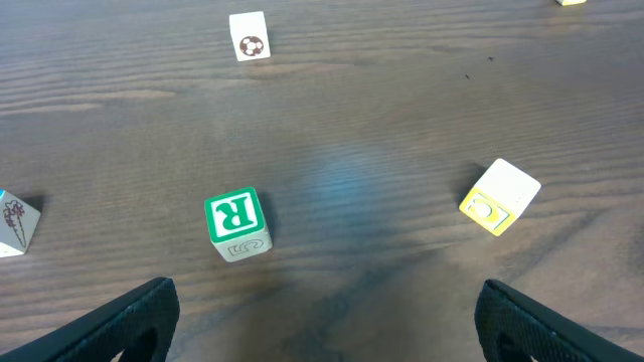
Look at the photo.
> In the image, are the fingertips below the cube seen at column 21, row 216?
yes
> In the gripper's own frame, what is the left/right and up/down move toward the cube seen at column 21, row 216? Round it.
left 19 centimetres, down 4 centimetres
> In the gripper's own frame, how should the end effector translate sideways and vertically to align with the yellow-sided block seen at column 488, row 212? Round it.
right 10 centimetres, down 3 centimetres
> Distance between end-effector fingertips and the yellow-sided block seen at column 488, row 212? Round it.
15 centimetres
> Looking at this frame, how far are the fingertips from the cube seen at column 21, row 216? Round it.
22 centimetres
